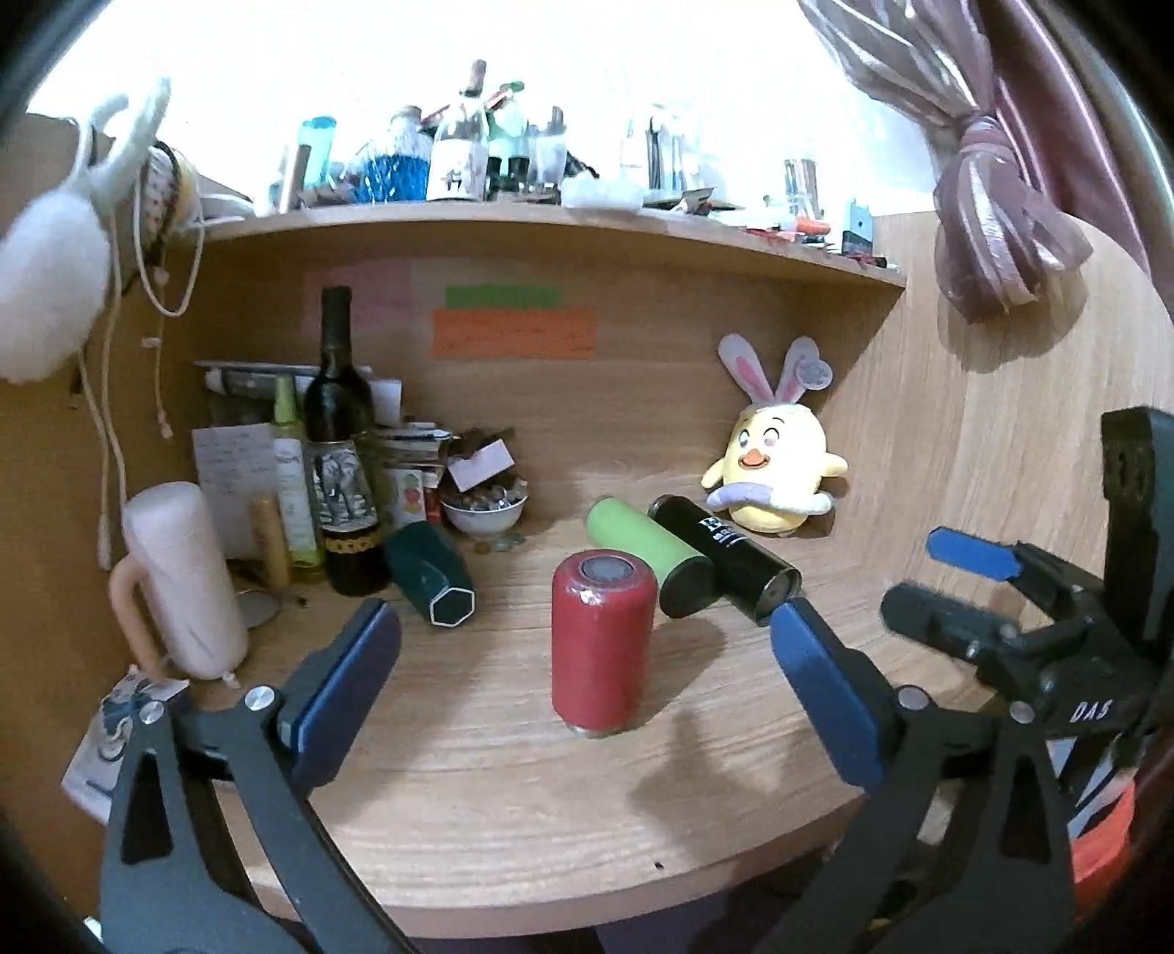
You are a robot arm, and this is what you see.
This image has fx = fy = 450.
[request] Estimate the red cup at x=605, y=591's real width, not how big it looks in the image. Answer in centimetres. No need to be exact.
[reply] 6 cm
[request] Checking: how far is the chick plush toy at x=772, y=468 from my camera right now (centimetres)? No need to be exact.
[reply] 54 cm
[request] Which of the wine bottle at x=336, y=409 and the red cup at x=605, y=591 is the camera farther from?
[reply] the wine bottle
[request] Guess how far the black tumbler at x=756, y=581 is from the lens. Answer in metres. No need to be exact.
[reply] 0.39 m
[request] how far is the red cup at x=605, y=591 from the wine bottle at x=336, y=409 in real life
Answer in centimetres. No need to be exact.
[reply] 28 cm
